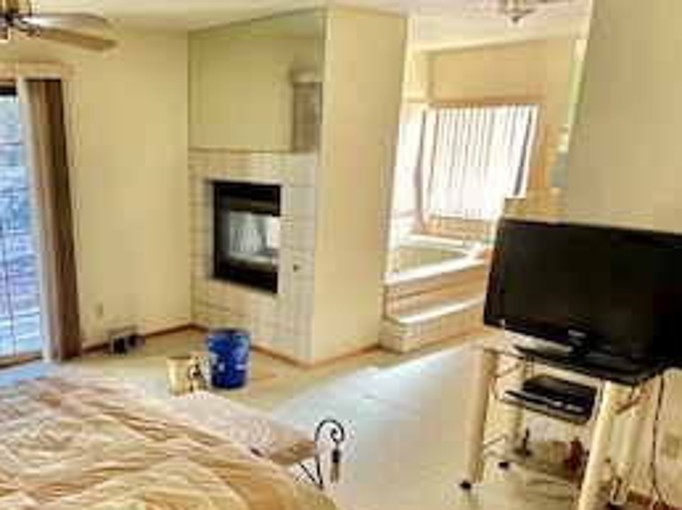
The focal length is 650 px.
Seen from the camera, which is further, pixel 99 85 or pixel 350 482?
pixel 99 85

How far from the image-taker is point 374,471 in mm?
3197

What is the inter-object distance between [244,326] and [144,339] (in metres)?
0.84

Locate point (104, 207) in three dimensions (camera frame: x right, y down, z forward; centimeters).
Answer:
(-176, -35, 463)

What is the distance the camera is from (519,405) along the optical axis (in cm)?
301

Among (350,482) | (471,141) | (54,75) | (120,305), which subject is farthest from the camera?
(471,141)

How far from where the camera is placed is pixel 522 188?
23.4 feet

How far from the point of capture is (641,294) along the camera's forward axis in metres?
2.79

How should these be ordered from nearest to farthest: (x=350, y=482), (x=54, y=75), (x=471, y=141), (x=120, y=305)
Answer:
(x=350, y=482) < (x=54, y=75) < (x=120, y=305) < (x=471, y=141)

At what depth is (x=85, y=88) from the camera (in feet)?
14.5

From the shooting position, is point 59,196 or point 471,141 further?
point 471,141

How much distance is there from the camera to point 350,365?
4.72 m

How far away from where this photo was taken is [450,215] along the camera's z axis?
25.0ft

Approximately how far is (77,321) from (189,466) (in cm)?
300

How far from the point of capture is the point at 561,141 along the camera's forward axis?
714 centimetres

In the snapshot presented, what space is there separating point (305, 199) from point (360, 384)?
1.29 meters

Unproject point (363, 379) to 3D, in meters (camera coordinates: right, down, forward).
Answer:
(0.11, 0.87, 4.48)

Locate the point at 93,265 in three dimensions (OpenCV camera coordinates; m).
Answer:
(-1.86, 0.07, 4.61)

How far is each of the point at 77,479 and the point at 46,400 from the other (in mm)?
659

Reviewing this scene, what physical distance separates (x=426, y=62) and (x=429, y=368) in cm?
402

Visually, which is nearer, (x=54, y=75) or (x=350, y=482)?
(x=350, y=482)

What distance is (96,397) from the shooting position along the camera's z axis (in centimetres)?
225

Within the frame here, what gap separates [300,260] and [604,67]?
2.10 metres
